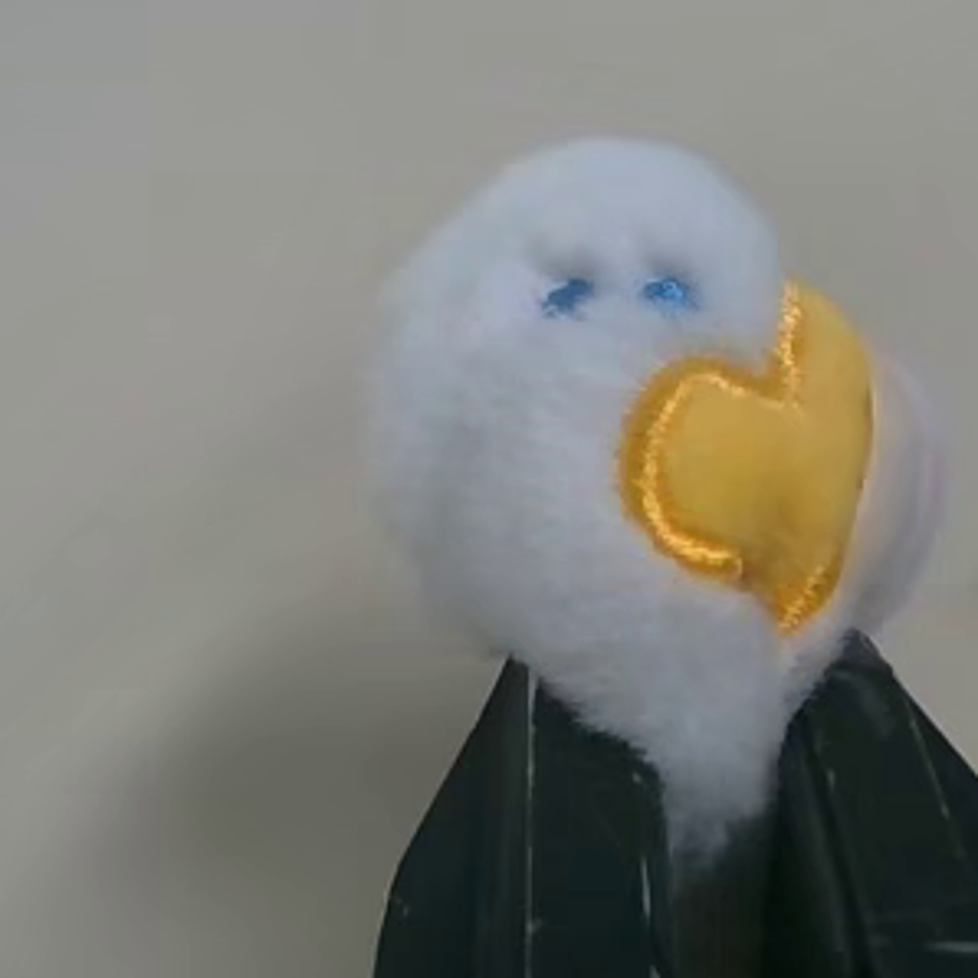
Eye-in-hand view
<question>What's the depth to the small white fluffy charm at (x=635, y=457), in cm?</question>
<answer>7.6 cm.</answer>
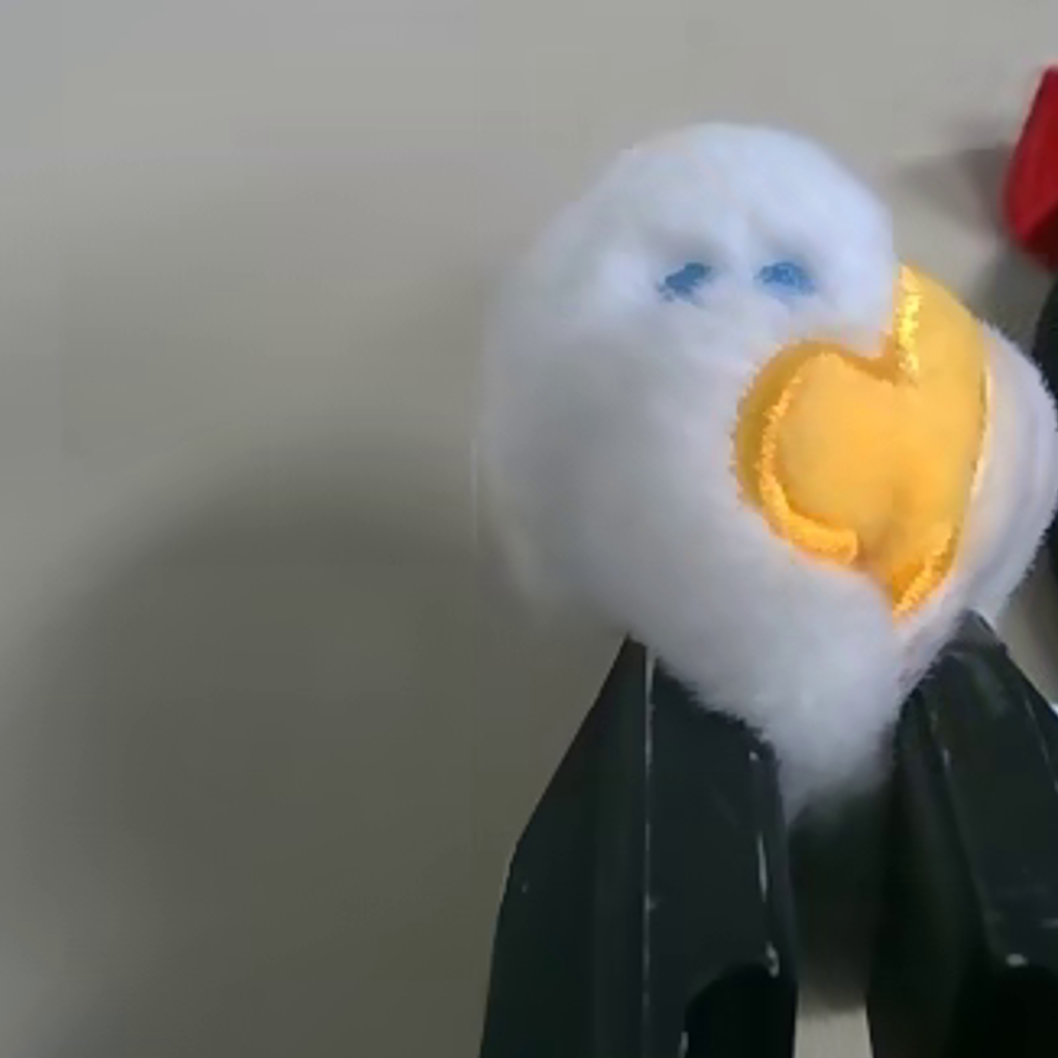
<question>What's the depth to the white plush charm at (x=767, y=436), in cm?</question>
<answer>7.4 cm.</answer>
